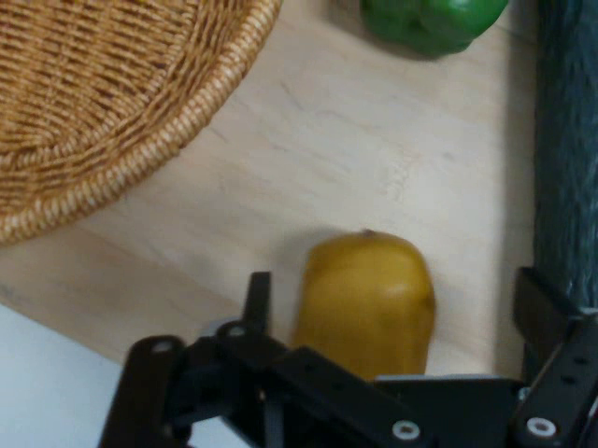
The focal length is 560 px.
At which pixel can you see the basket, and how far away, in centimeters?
(104,104), 25.5 centimeters

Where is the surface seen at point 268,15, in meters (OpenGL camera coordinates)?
(-0.010, 0.070, -0.191)

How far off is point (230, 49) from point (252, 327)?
0.096m

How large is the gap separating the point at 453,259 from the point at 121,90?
167mm

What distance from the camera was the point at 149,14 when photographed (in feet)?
0.854

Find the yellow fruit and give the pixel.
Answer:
(366, 301)

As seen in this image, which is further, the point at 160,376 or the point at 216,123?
the point at 216,123

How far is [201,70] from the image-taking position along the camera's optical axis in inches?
9.97

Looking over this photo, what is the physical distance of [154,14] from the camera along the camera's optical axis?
0.260 m

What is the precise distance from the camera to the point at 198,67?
25.4 centimetres

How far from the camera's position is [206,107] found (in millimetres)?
188

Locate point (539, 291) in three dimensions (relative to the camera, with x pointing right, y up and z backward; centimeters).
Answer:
(7.0, -2.0, -16.6)

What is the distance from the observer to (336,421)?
0.330ft

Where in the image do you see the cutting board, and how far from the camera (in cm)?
(308, 150), 26.0 cm

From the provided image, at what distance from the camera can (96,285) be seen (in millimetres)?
250

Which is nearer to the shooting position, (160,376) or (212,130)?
(160,376)

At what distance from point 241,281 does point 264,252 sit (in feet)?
0.054

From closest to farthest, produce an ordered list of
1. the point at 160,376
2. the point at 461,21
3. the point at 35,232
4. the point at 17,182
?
the point at 160,376 < the point at 35,232 < the point at 461,21 < the point at 17,182

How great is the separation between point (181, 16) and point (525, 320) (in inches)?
7.66

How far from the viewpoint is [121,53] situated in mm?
258
